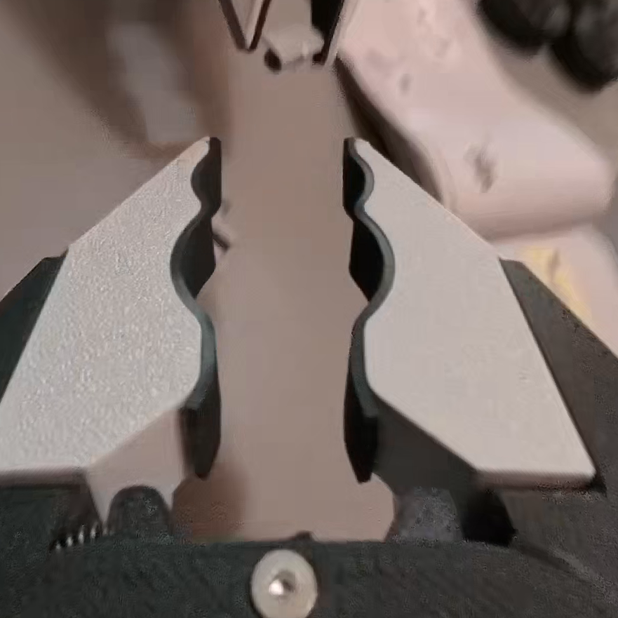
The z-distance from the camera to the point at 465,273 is 4 in.
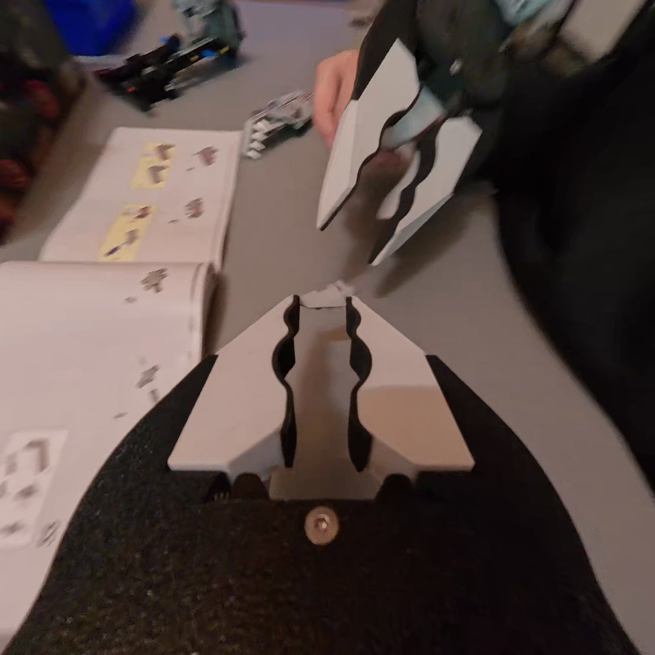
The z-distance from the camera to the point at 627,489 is 7 in.
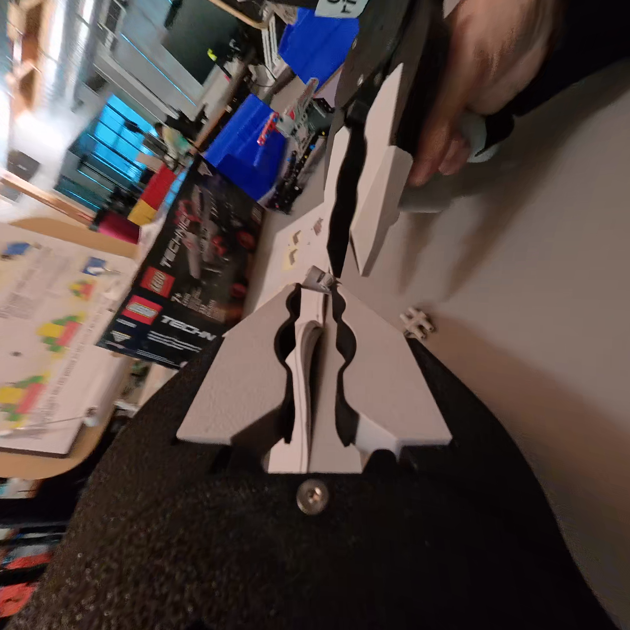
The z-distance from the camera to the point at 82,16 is 166 in.
